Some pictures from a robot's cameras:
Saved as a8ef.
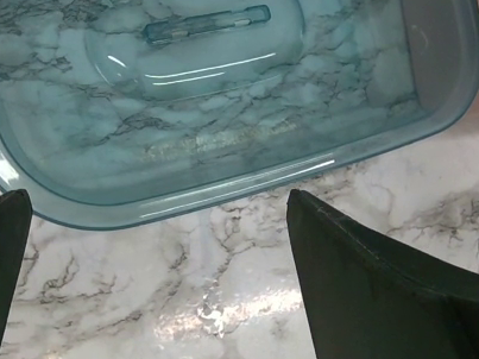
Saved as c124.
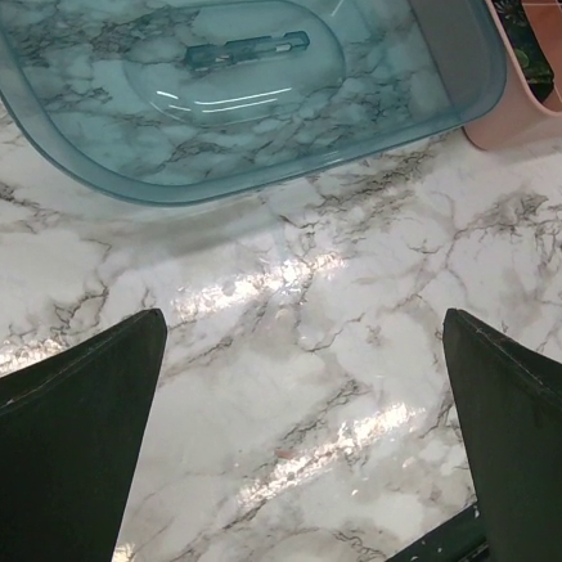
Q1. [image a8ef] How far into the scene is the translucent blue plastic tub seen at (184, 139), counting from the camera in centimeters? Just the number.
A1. 34.8

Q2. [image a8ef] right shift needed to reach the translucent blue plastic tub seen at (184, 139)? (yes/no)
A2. Yes.

